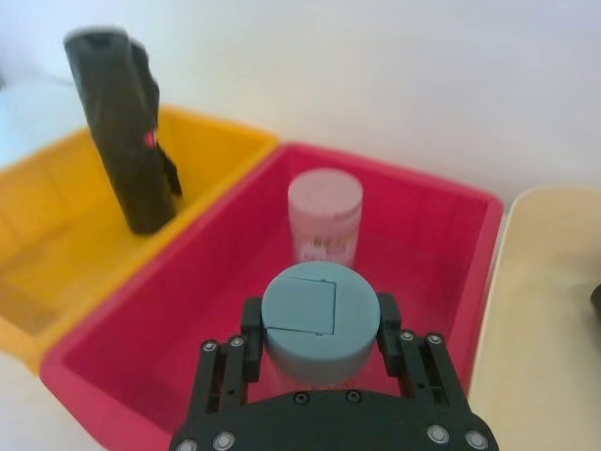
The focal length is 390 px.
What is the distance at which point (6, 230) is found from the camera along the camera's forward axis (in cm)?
31.7

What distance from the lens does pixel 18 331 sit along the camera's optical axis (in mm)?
196

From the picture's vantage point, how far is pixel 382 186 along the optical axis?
1.006 feet

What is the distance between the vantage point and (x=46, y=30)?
570 millimetres

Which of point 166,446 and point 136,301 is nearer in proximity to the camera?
point 166,446

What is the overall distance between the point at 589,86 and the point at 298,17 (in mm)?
249

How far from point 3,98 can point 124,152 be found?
465mm

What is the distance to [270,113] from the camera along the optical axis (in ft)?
1.485

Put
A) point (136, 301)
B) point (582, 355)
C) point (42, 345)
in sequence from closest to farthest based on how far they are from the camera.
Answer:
point (42, 345) < point (136, 301) < point (582, 355)

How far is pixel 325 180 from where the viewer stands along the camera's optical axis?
0.267 m

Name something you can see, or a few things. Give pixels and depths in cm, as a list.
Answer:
- blue-grey lid (316, 318): 15.5 cm
- pink-lidded jar (323, 217): 24.3 cm

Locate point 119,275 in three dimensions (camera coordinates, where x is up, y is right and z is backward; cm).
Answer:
(-2.9, -10.4, -22.1)

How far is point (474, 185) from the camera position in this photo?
384 millimetres

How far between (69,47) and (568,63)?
0.349 meters

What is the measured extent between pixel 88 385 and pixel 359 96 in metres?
0.330

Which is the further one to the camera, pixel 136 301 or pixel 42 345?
pixel 136 301

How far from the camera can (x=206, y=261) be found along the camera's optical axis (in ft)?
0.880

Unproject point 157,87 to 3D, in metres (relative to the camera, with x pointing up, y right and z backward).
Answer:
(0.104, -0.108, -0.291)
